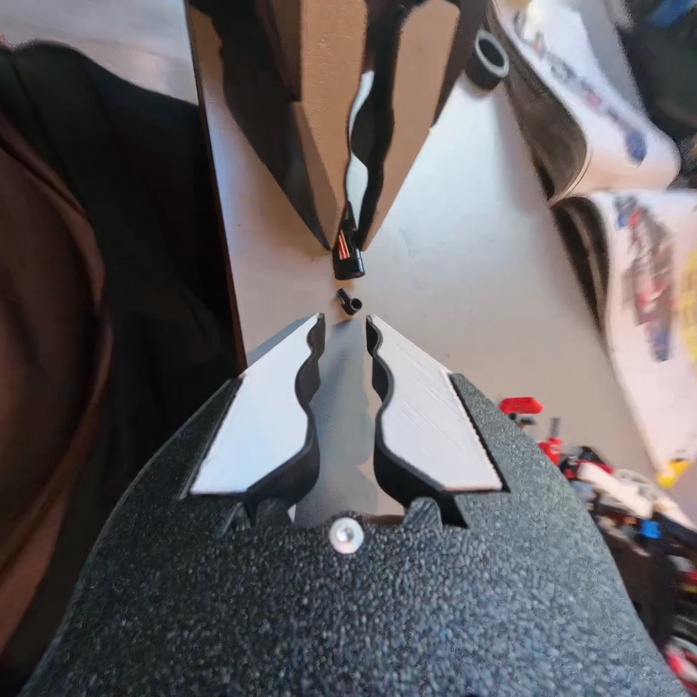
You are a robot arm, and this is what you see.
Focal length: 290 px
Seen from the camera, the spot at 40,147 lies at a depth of 7.7 inches.
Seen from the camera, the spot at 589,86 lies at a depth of 11.9 inches.
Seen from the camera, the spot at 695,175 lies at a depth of 16.3 inches.
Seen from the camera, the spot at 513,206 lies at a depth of 9.6 inches.
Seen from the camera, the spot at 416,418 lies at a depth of 3.2 inches.
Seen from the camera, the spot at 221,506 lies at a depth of 2.4 inches.
